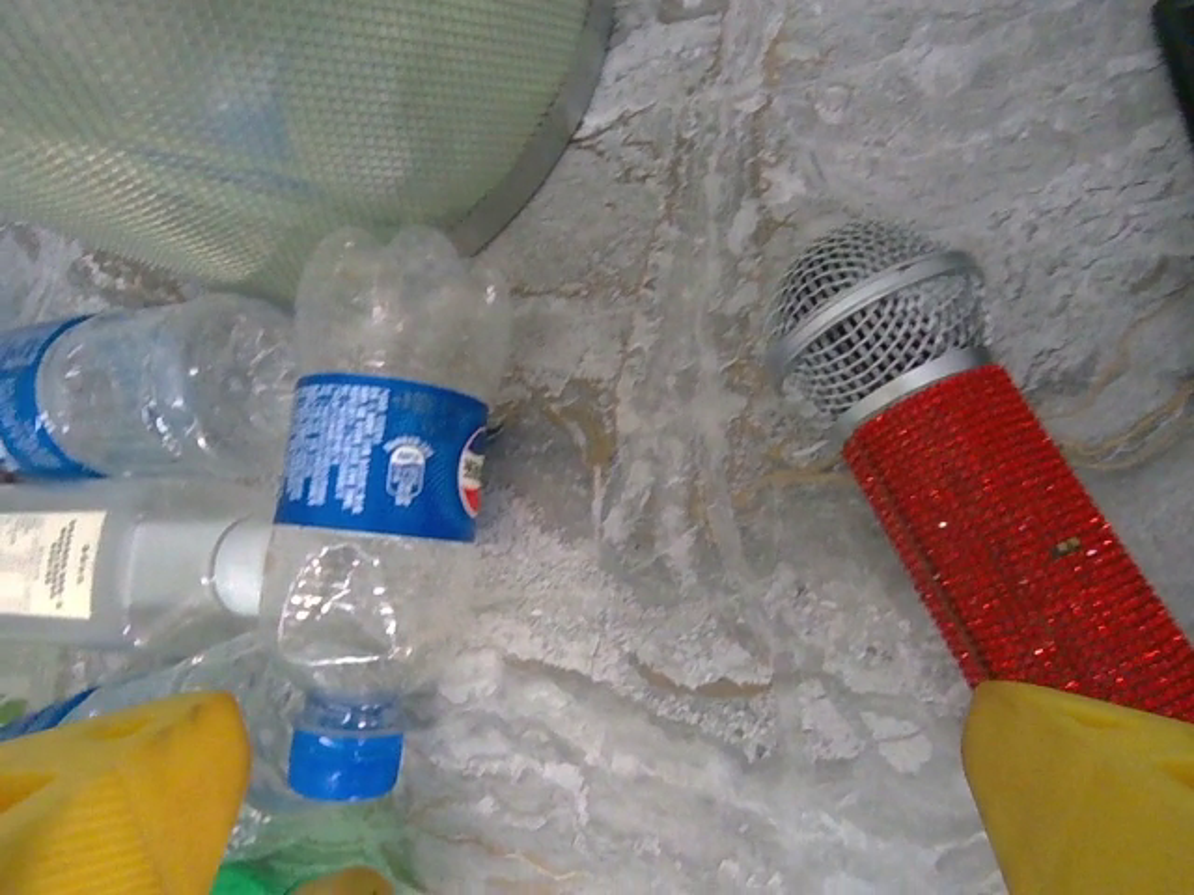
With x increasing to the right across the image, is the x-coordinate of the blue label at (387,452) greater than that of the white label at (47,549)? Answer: yes
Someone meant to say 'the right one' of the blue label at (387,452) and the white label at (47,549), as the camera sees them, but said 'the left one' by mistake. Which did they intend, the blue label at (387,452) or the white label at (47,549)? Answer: the blue label
